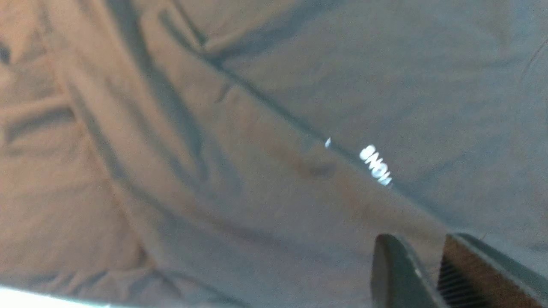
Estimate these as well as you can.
camera range to the spot at (81, 120): 0.346 meters.
the spot at (293, 142) distance from the spot at (72, 161): 0.190 meters.
the spot at (72, 161) camera distance: 0.333 meters.
line length the spot at (81, 120) to the spot at (45, 59): 0.083 meters.
depth at the spot at (293, 142): 0.314 meters.
depth at the spot at (45, 59): 0.373 meters.
